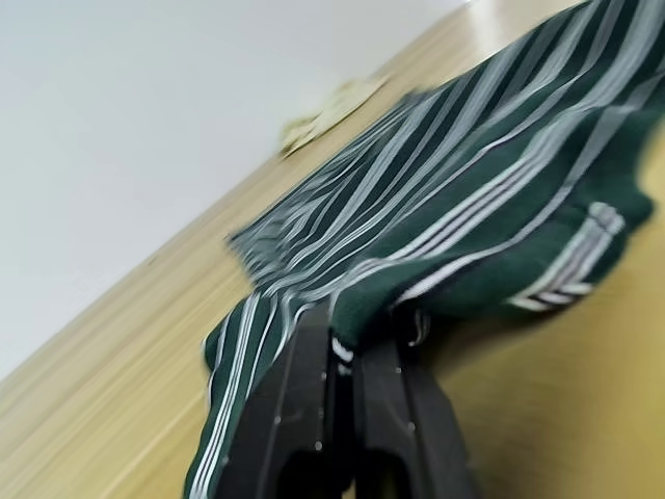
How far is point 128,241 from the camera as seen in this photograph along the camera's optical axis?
1.719ft

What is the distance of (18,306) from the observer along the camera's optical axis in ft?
1.517

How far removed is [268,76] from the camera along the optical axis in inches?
22.53

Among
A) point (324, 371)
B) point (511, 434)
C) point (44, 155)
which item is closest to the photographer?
point (324, 371)

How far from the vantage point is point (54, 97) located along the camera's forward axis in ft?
1.412

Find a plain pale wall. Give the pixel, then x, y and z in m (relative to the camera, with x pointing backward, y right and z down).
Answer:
[156, 125], at (-0.510, -0.295, -0.236)

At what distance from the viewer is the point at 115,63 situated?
46.0cm

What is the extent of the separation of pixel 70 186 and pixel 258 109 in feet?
1.054

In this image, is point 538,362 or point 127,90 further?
point 127,90

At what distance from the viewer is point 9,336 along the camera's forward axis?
46.3cm

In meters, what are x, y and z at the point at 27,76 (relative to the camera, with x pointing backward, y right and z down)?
(-0.408, -0.415, -0.260)

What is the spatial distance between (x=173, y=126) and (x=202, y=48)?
0.135 metres

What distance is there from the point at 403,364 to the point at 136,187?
586 millimetres

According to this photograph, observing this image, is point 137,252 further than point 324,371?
Yes

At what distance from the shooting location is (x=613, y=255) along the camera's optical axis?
103 mm

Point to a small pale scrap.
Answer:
(326, 107)

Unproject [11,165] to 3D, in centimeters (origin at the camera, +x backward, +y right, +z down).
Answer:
(-42.0, -44.4, -14.3)

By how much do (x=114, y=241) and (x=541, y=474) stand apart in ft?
2.008

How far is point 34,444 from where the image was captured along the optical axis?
25.1 centimetres
